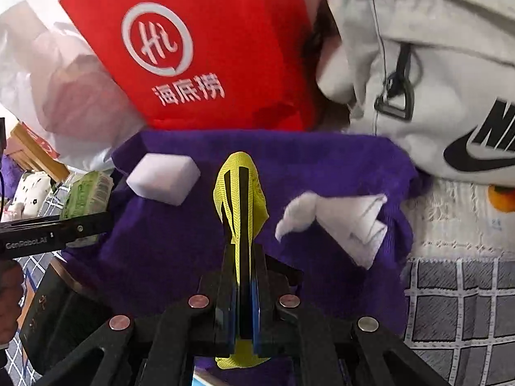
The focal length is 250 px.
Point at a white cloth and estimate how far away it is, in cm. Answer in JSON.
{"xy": [349, 219], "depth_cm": 16.4}
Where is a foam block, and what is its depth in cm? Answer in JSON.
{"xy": [162, 177], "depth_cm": 26.4}
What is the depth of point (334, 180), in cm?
21.3
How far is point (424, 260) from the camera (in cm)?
15.1
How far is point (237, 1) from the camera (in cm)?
15.2
